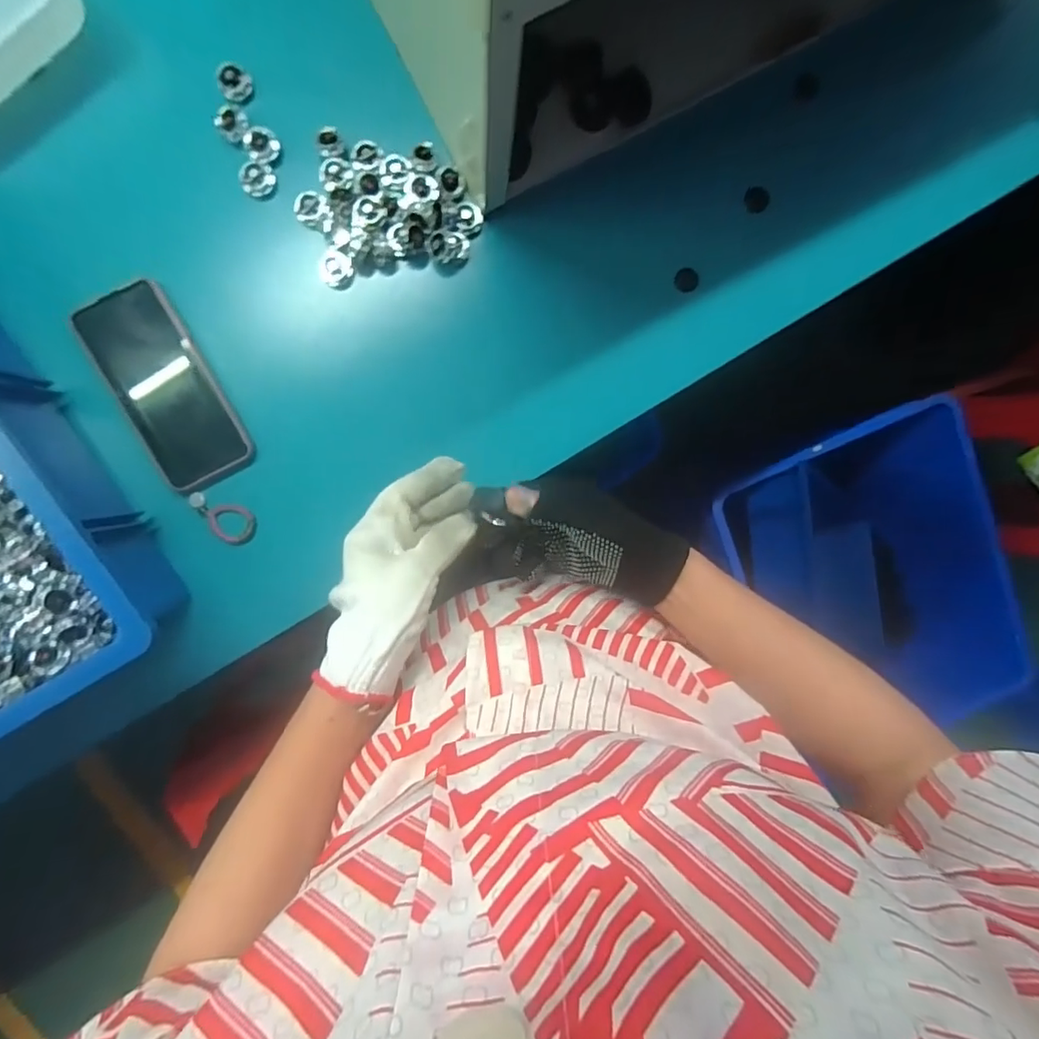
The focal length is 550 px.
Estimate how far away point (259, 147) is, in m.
0.45
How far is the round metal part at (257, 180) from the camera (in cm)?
46.2
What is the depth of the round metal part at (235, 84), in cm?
45.2
